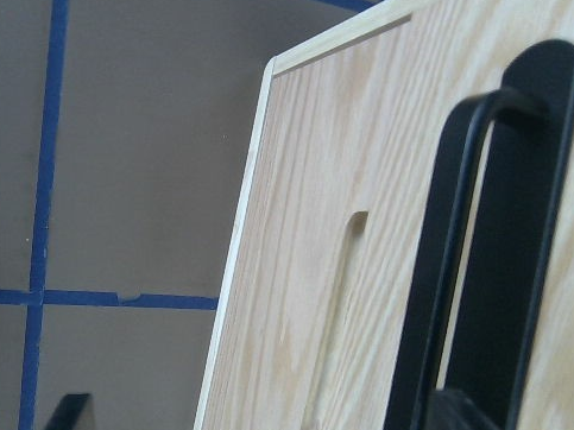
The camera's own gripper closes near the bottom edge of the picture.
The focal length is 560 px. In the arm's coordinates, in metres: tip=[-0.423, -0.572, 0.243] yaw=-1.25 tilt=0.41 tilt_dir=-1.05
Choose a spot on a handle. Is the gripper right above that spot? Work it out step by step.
Handle: at (525, 109)
Going straight down, the gripper lands at: (106, 290)
Error right in the image ≈ 0.090 m
Error up in the image ≈ 0.087 m
Image right, in the arm's axes = (cos(yaw), sin(yaw)) = (cos(-1.25), sin(-1.25)) = (0.315, -0.949)
Image up, in the arm's axes = (-sin(yaw), cos(yaw)) = (0.949, 0.315)
Move = error right · image right + error up · image up = 0.090 · (0.315, -0.949) + 0.087 · (0.949, 0.315) = (0.111, -0.058) m
New position = tip + move = (-0.423, -0.572) + (0.111, -0.058) = (-0.312, -0.630) m
Distance to move = √(0.111² + (-0.058)²) = 0.125 m
Lined up (within 0.02 m)? 0.125 ≥ 0.02, so no
